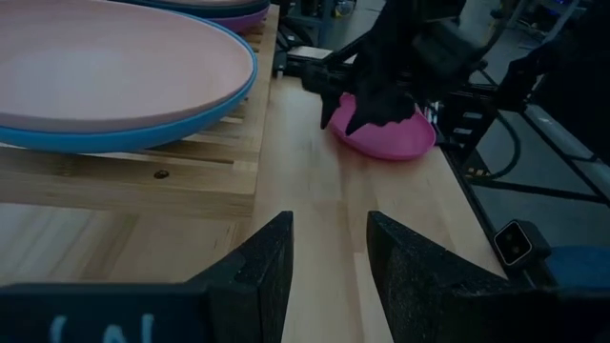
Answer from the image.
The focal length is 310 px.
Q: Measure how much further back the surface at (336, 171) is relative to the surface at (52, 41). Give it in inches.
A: Roughly 9.8 inches farther from the camera.
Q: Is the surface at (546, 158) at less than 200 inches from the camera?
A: yes
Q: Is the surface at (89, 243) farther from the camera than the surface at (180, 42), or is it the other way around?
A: Probably the surface at (89, 243).
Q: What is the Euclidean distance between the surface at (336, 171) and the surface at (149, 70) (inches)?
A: Best guess: 11.7 inches.
